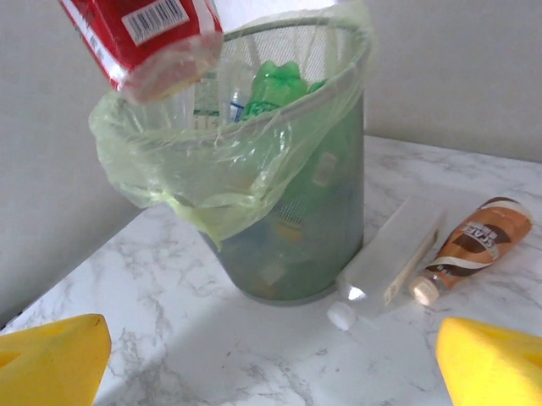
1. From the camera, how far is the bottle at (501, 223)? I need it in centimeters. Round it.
Approximately 39cm.
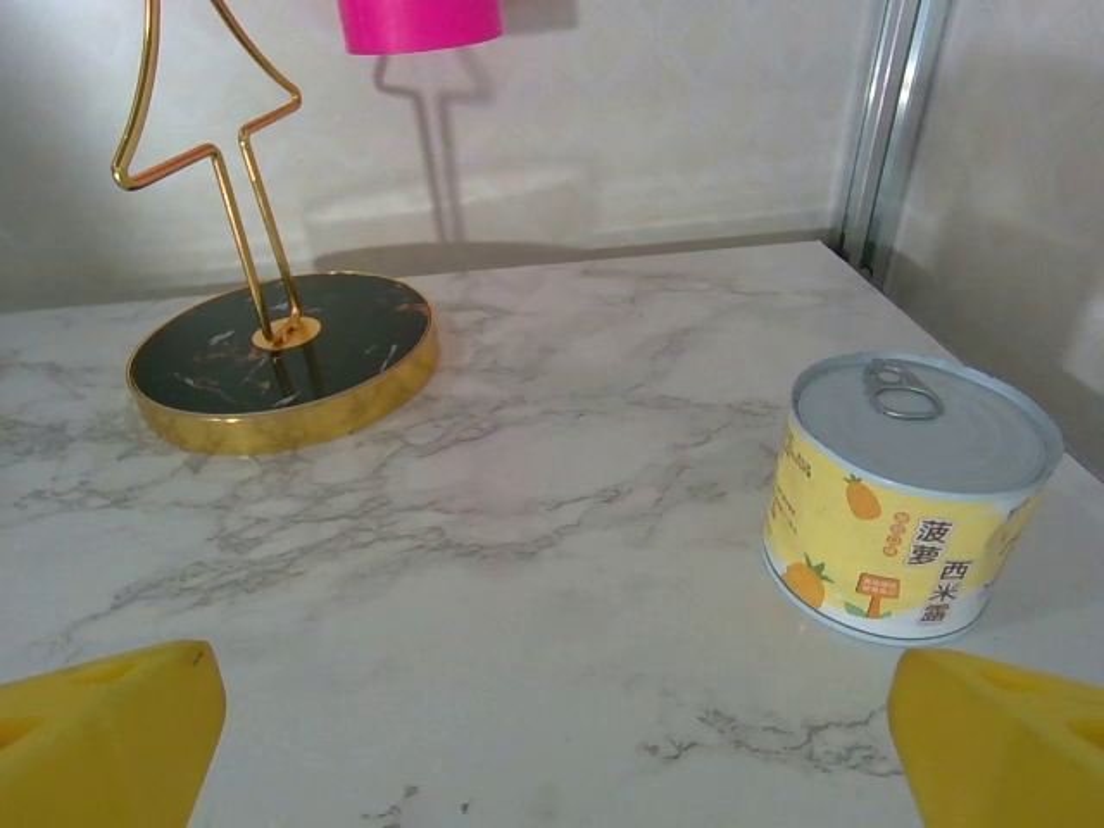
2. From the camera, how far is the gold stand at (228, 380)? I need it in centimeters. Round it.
Approximately 32cm.
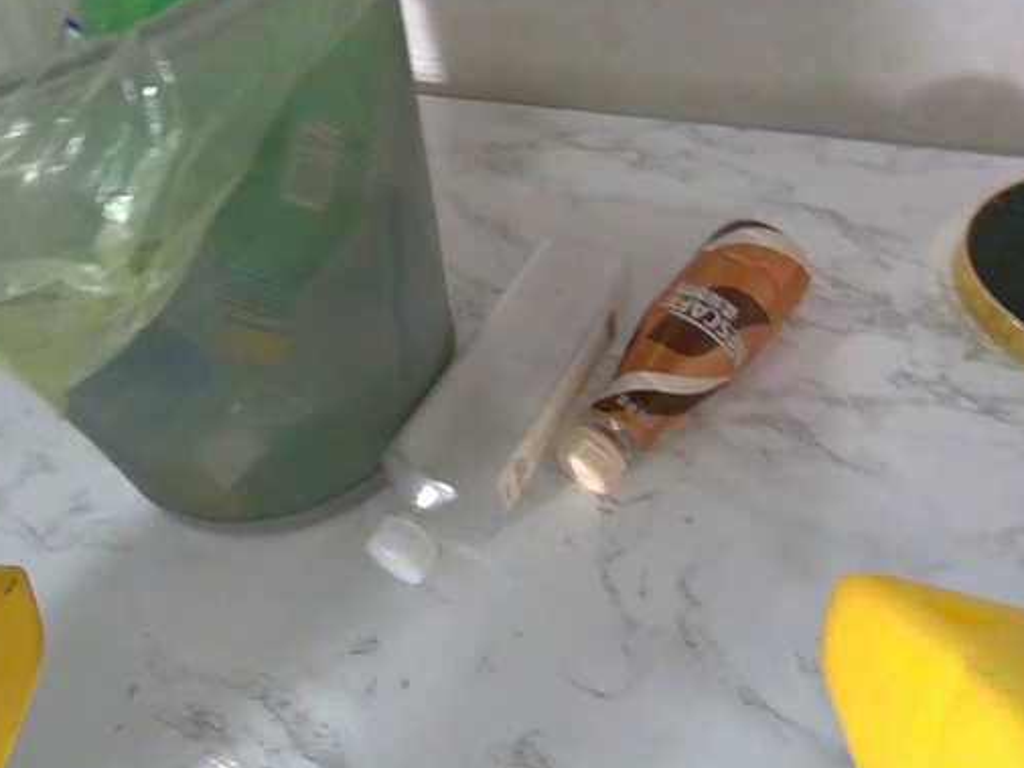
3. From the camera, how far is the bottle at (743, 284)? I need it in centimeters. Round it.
Approximately 40cm.
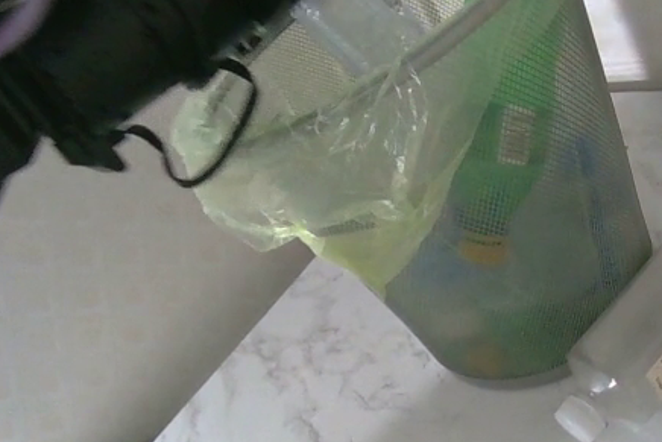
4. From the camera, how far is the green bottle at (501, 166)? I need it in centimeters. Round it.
Approximately 33cm.
